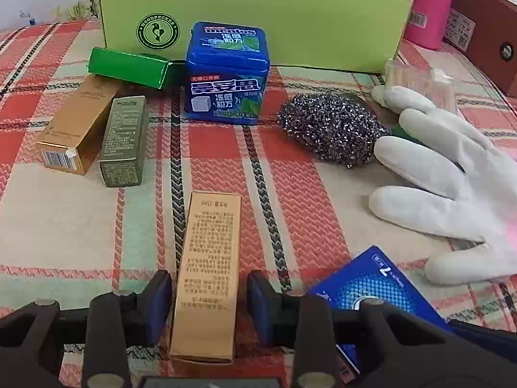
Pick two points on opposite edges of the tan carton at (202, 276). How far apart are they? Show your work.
Actual size ≈ 2.3 cm
Endpoints: (178, 275), (238, 279)
Size in pixels = √((238 − 178)² + (279 − 275)²) = 60 px
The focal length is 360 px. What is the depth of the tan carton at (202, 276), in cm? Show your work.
Distance from the camera = focal length × actual size ÷ size in pixels = 360 × 2.3 ÷ 60 = 13.8 cm
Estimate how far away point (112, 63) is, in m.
0.235
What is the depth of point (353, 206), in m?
0.212
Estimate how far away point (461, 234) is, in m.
0.187
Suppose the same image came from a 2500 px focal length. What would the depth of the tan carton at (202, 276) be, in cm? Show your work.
Distance from the camera = focal length × actual size ÷ size in pixels = 2500 × 2.3 ÷ 60 = 95.8 cm
